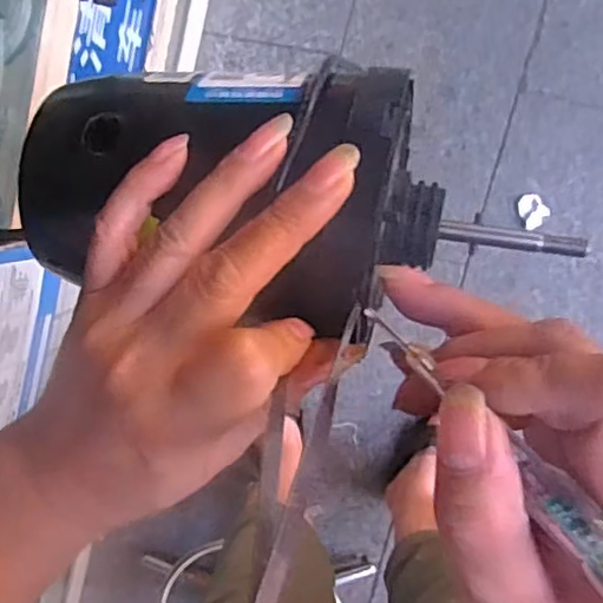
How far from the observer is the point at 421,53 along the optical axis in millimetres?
1375

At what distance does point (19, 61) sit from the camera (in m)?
0.635

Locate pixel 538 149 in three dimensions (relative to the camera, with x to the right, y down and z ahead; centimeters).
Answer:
(41.4, -27.8, 139.0)

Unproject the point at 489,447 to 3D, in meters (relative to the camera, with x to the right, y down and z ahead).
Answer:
(0.048, 0.040, 0.201)

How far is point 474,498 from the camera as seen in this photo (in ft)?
0.659

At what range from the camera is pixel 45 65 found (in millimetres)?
681

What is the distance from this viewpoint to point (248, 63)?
52.83 inches

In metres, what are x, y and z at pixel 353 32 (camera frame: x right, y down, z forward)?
(0.082, -0.506, 1.368)

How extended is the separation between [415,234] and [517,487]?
11.0cm

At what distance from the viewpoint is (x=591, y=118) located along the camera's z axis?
4.555 ft

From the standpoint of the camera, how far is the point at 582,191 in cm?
140.5

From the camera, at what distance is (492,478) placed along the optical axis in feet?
0.657

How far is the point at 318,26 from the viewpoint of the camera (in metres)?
1.360
